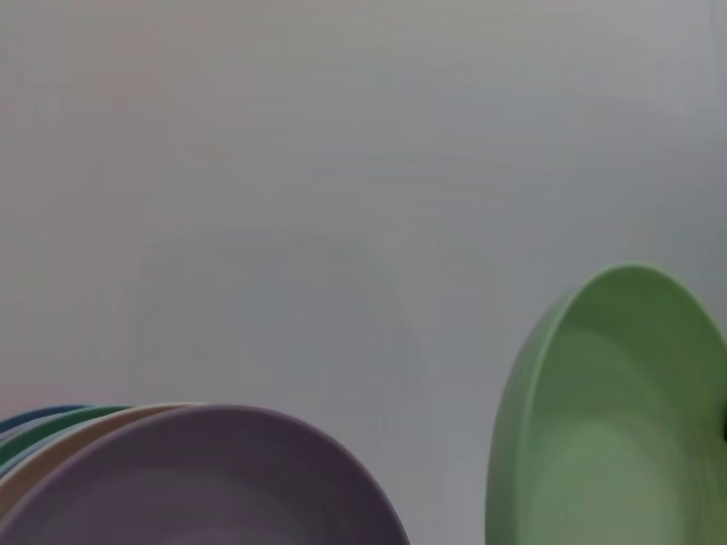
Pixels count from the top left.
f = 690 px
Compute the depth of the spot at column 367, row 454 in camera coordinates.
Approximately 22.1in.
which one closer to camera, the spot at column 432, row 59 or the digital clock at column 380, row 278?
I don't see the digital clock anywhere in the frame.
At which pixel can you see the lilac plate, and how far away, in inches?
column 203, row 476, 11.6in
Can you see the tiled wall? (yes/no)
No.
